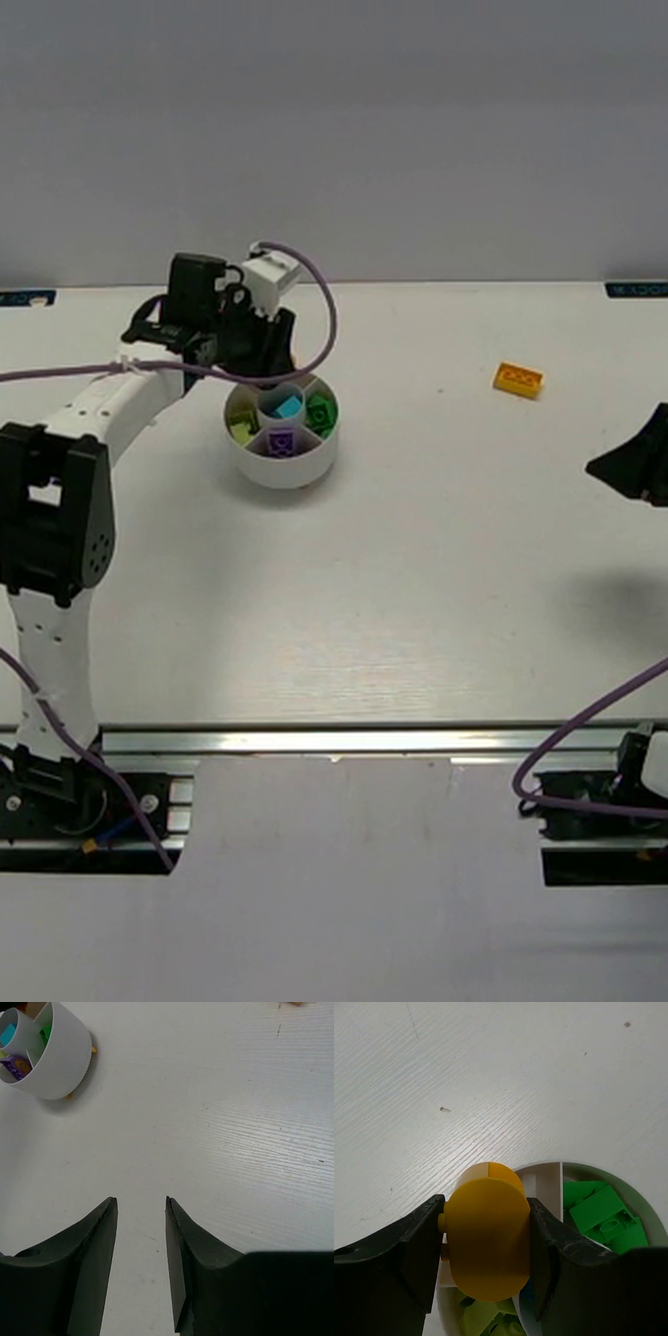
Prompt: Is the dish @ (x=58, y=1061) within a radius of 210 millimetres around the gripper fingertips? Reply YES or NO.
Response: NO

